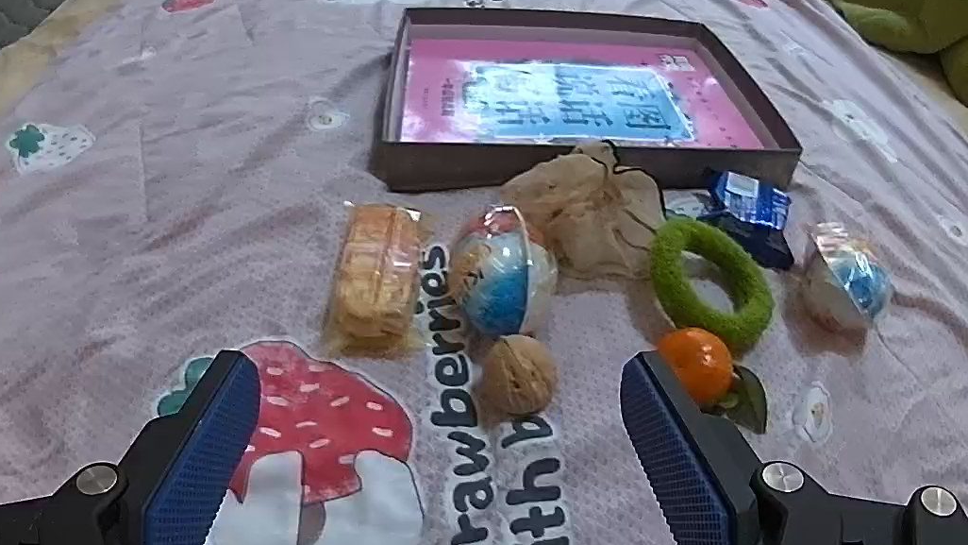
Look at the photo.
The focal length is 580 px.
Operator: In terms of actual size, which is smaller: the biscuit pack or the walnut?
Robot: the walnut
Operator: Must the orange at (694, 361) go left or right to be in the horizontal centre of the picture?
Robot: left
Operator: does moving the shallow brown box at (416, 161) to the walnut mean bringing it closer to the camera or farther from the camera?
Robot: closer
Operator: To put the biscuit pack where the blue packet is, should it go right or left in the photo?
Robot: right
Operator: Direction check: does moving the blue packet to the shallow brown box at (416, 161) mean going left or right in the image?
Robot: left
